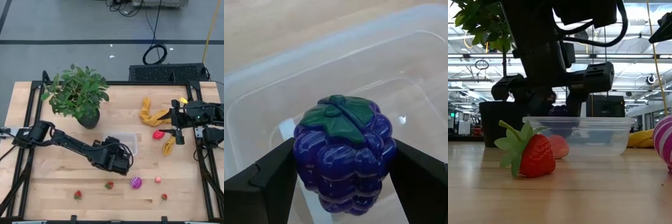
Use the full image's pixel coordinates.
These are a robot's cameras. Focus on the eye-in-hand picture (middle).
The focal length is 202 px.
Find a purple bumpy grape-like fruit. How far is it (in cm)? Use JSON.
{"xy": [344, 152], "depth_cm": 7.5}
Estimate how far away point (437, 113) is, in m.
0.163
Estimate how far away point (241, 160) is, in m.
0.147
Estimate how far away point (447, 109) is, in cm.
16.4
